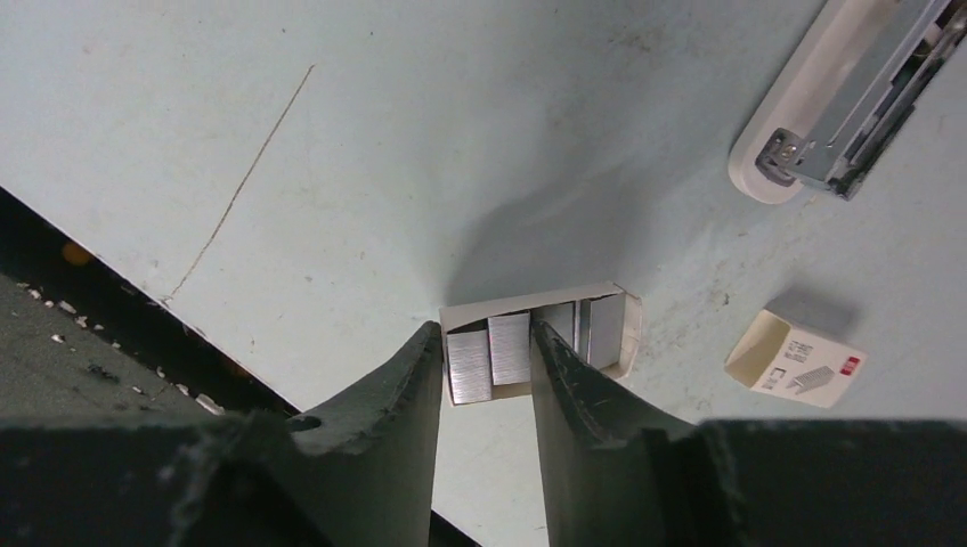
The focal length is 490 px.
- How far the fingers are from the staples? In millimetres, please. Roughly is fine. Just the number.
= 9
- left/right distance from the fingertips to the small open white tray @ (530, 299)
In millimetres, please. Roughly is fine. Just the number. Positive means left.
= -14
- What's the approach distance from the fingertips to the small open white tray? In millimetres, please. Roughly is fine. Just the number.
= 9
